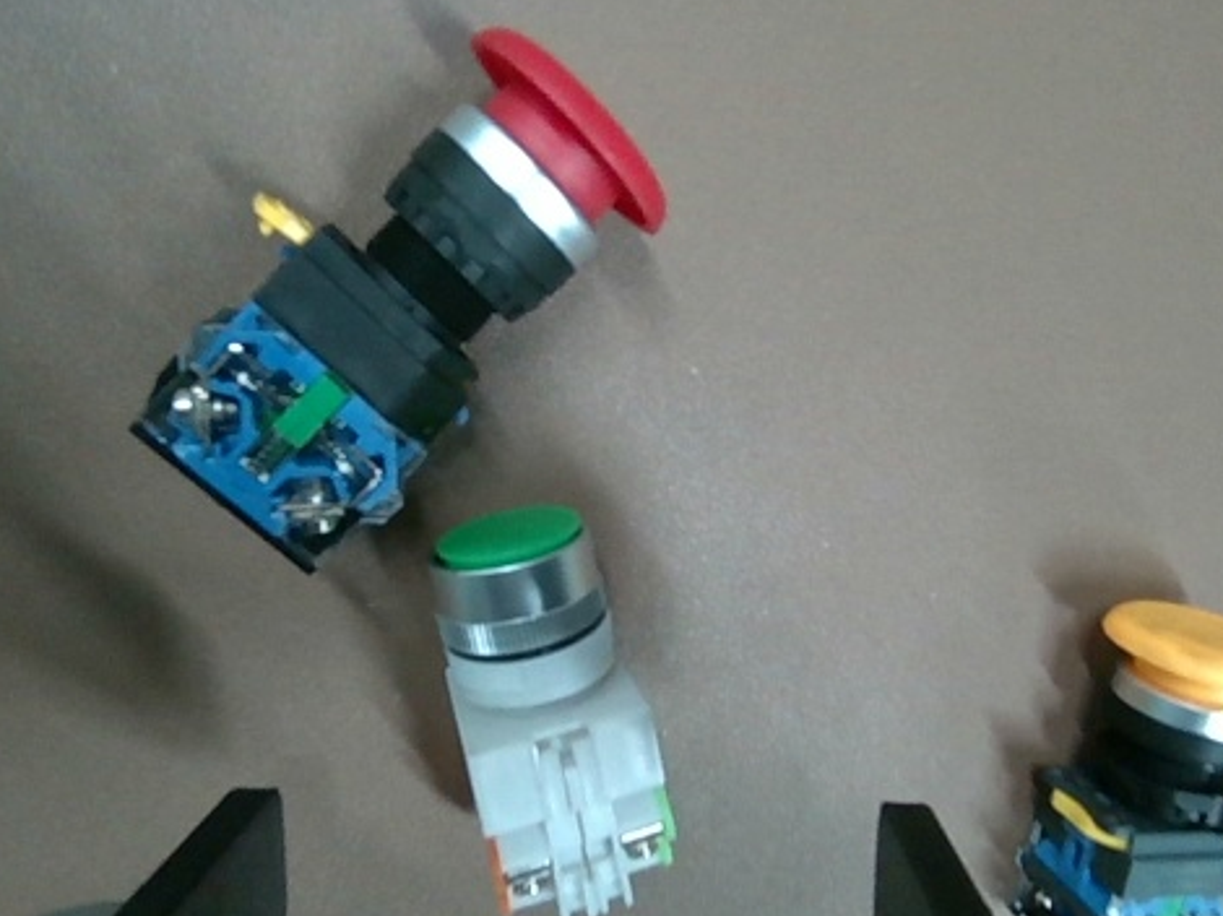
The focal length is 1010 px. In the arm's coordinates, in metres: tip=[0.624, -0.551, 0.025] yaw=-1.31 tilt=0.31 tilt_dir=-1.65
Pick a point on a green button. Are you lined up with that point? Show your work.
Green button: at (519, 534)
Spot straight below the gripper: (582, 860)
Gap right in the image ≈ -0.008 m
Gap up in the image ≈ 0.056 m
Image right, in the arm's axes = (cos(yaw), sin(yaw)) = (cos(-1.31), sin(-1.31)) = (0.258, -0.966)
Image up, in the arm's axes = (-sin(yaw), cos(yaw)) = (0.966, 0.258)
Move = gap right × image right + gap up × image up = -0.008 × (0.258, -0.966) + 0.056 × (0.966, 0.258) = (0.052, 0.022) m
Target = tip + move = (0.624, -0.551) + (0.052, 0.022) = (0.676, -0.529) m
Length of the move = √(0.052² + 0.022²) = 0.056 m
Lined up (within 0.02 m)? 0.056 ≥ 0.02, so no
